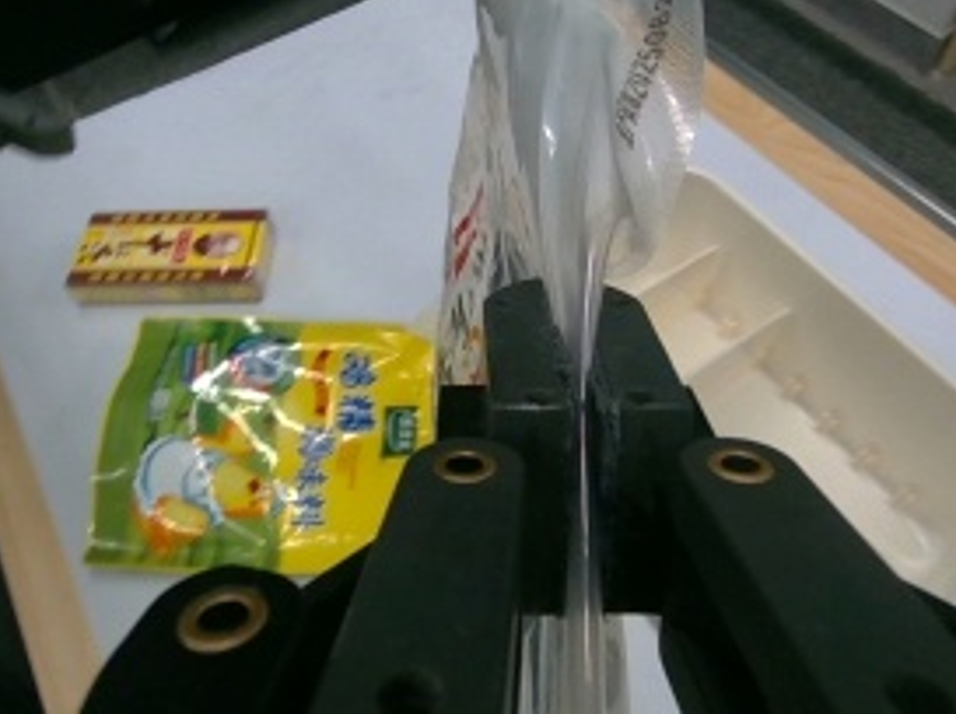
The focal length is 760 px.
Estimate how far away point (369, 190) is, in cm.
53.3
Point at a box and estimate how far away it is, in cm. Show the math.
Location: (173, 253)
Endpoints: (75, 257), (267, 257)
Span in pixels = 267 - 75 = 192 px
Actual span: about 12.5 cm
Distance = focal length * actual span / span in pixels = 760 * 12.5 / 192 = 49.5 cm
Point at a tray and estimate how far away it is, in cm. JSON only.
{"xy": [870, 435], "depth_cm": 38.3}
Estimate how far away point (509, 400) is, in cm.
8.0
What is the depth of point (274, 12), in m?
1.708
